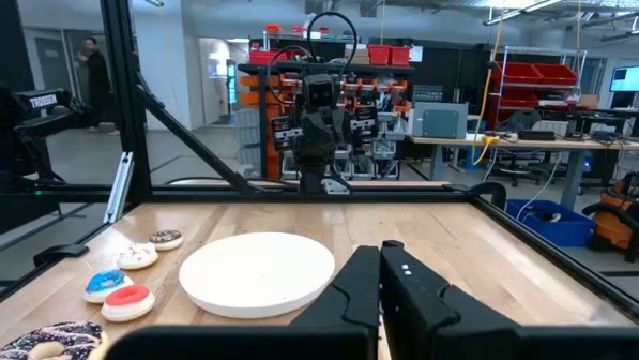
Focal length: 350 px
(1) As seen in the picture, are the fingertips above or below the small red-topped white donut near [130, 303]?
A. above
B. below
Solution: A
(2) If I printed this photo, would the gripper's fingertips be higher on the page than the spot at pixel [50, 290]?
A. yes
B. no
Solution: A
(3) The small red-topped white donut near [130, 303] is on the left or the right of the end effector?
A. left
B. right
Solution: A
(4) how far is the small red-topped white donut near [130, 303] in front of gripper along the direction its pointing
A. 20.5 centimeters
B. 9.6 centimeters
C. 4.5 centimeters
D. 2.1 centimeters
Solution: A
